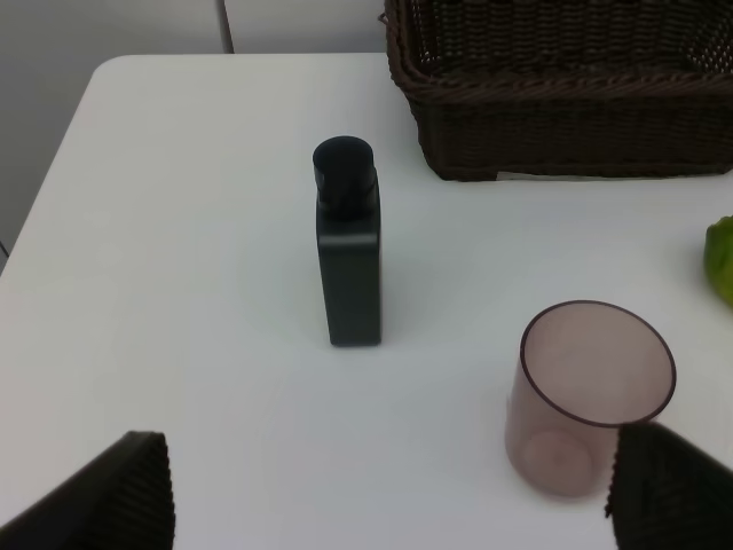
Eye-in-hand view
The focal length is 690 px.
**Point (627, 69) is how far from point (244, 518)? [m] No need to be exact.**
0.49m.

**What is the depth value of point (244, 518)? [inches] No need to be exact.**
15in.

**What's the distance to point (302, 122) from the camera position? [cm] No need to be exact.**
58cm.

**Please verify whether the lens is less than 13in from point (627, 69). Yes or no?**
No.

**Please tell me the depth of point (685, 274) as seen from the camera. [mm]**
468mm.

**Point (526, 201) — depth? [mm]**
517mm.

